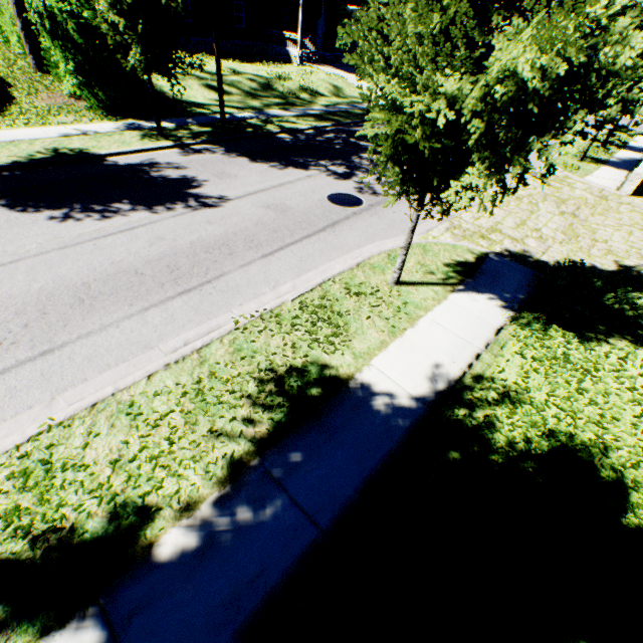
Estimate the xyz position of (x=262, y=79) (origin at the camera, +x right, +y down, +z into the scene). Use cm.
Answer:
(-383, -1576, 2097)

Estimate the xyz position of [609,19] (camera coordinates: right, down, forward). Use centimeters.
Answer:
(290, -304, 324)

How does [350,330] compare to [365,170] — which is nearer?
[350,330]

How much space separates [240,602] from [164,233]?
6.98 metres

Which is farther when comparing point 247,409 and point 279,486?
point 247,409

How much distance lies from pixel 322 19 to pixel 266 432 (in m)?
35.9

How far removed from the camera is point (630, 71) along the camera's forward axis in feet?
11.7

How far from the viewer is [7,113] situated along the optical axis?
1184cm

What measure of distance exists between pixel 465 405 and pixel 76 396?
542 cm

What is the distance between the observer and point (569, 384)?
5172mm

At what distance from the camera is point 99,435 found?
382cm

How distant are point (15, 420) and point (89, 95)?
1409 cm

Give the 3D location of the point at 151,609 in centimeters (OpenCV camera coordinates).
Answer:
(-149, 251, 280)

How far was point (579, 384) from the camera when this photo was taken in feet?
17.0

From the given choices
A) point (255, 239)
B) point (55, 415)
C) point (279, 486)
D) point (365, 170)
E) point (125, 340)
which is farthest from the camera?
point (365, 170)

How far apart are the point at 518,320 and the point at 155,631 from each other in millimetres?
6946

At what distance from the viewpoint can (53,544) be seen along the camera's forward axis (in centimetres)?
304

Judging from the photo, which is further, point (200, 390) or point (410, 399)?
point (410, 399)

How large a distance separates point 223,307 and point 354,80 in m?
29.2

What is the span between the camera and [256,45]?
2959cm

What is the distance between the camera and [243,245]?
7383mm

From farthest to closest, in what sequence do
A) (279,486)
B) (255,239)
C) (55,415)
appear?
(255,239) > (55,415) > (279,486)

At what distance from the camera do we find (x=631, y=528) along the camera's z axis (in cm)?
355
